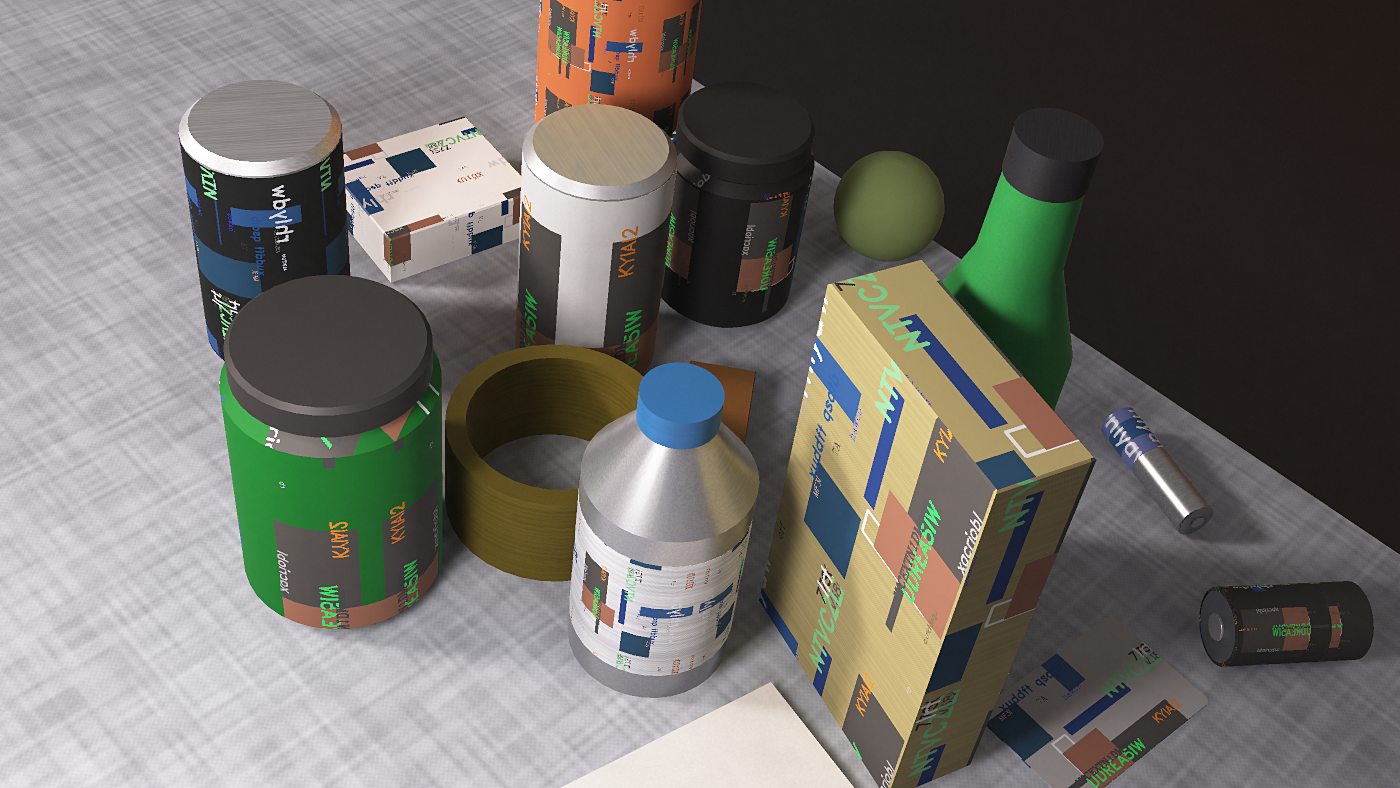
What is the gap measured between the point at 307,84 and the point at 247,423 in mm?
381

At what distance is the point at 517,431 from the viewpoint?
2.370ft

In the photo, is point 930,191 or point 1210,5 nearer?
point 930,191

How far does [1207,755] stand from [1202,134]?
158.7 cm

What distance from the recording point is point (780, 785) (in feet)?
1.998

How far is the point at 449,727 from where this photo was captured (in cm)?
61.6

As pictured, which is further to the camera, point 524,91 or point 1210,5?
point 1210,5

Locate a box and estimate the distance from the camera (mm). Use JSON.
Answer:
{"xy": [915, 521], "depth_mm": 539}

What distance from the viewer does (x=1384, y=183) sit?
2.056 m

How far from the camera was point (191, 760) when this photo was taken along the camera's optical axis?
0.594m

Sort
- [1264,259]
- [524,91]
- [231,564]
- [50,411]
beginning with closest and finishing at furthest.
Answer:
1. [231,564]
2. [50,411]
3. [524,91]
4. [1264,259]

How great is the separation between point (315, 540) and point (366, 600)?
0.136 feet

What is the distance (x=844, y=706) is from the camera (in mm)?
626

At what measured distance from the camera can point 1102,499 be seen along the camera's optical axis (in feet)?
2.424

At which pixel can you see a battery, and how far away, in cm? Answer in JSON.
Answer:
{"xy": [1285, 623], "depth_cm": 65.9}

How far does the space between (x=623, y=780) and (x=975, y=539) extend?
0.179 metres

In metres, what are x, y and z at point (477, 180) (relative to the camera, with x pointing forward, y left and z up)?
(0.810, 0.112, 0.107)

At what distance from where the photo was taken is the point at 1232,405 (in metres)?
1.727

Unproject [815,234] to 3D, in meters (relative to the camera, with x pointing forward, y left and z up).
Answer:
(0.853, -0.061, 0.084)
